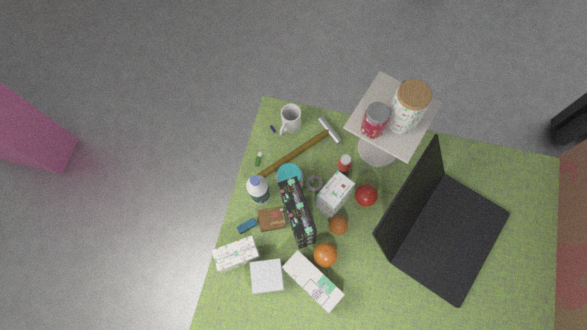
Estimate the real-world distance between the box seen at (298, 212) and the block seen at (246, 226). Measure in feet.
0.9
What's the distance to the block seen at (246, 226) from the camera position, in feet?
4.1
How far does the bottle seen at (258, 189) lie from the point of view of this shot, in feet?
3.8
